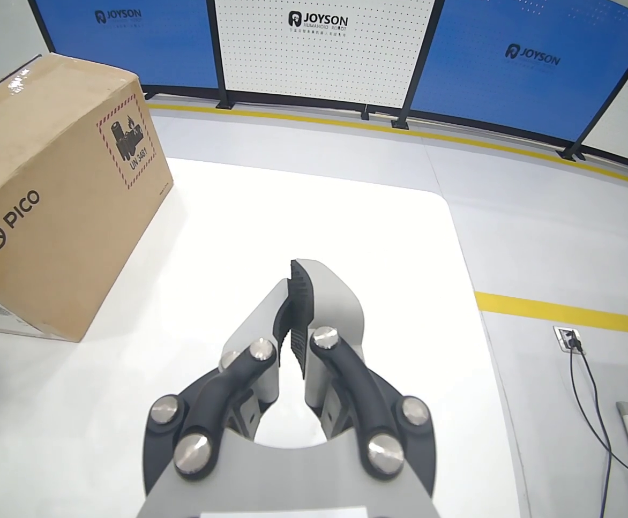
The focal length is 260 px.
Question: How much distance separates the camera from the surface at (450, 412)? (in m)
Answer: 0.257 metres.

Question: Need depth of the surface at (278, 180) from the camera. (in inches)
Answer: It's roughly 17.8 inches from the lens.

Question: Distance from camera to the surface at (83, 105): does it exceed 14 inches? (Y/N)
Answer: N

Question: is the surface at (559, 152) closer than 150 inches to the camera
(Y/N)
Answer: Y

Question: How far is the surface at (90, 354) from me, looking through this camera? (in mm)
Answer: Depth: 256 millimetres.

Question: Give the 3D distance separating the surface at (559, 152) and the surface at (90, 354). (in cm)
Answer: Estimated: 324.7 centimetres.

